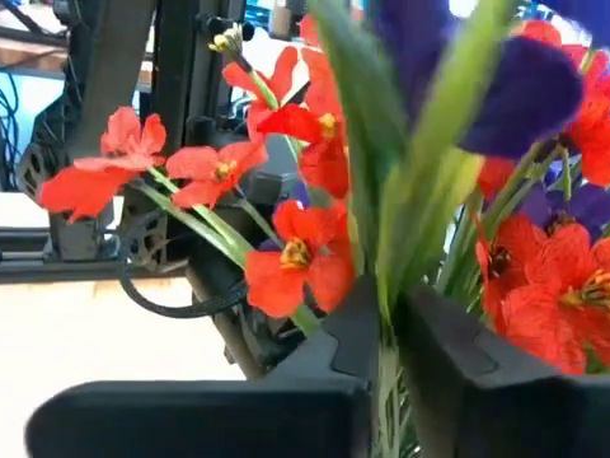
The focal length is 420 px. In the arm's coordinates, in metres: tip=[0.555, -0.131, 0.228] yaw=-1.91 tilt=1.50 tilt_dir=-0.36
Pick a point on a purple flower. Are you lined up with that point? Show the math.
Purple flower: at (510, 88)
Spot straight below the gripper: (396, 296)
Gap right in the image ≈ 0.009 m
Gap up in the image ≈ -0.006 m, after correcting for the viewing angle (in raw pixels, the point is above the landing spot)
Image right, in the arm's axes = (cos(yaw), sin(yaw)) = (cos(-1.91), sin(-1.91)) = (-0.333, -0.943)
Image up, in the arm's axes = (-sin(yaw), cos(yaw)) = (0.943, -0.333)
Move = gap right × image right + gap up × image up = 0.009 × (-0.333, -0.943) + (-0.006) × (0.943, -0.333) = (-0.009, -0.006) m
Goal = tip + move = (0.555, -0.131) + (-0.009, -0.006) = (0.546, -0.137) m
Distance to move = √((-0.009)² + (-0.006)²) = 0.011 m
Lined up (within 0.02 m)? 0.011 < 0.02, so yes
